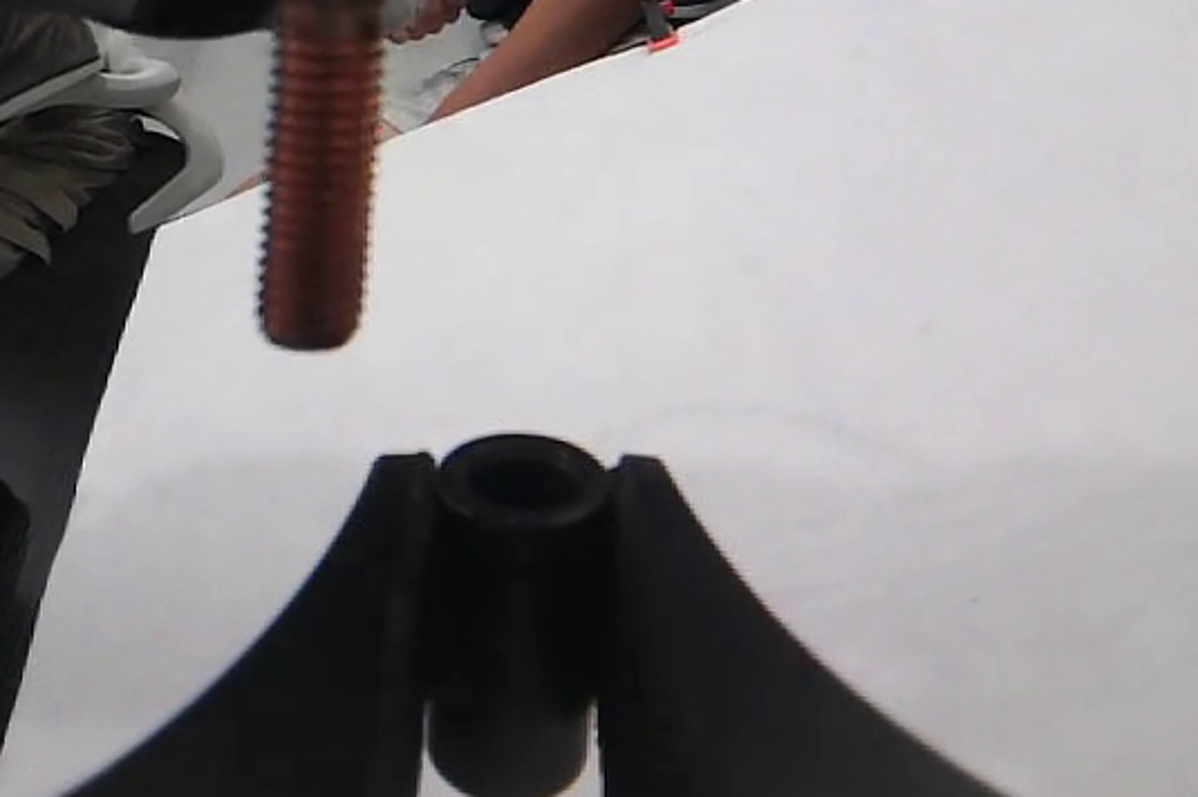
What does the copper bolt located at 332,48 measure lengthwise?
A: 3 cm
B: 5 cm
-> A
What's the z-distance of the copper bolt located at 332,48 from the camera?
A: 4 cm
B: 1 cm
C: 9 cm
D: 2 cm
-> C
